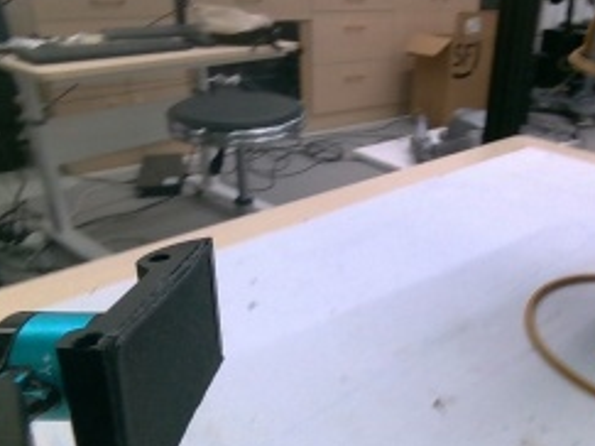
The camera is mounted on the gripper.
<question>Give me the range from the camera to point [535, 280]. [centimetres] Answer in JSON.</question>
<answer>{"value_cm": 40.4}</answer>
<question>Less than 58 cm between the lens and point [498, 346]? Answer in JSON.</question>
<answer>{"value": true}</answer>
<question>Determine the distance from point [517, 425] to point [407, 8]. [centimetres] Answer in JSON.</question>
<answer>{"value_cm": 323.9}</answer>
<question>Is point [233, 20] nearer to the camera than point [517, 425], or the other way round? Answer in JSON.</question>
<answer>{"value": "point [517, 425]"}</answer>
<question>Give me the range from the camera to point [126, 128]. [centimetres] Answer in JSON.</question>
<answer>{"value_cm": 193.4}</answer>
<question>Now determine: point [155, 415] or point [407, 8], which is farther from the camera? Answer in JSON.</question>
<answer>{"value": "point [407, 8]"}</answer>
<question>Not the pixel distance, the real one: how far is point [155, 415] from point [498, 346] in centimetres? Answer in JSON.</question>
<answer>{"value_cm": 30.3}</answer>
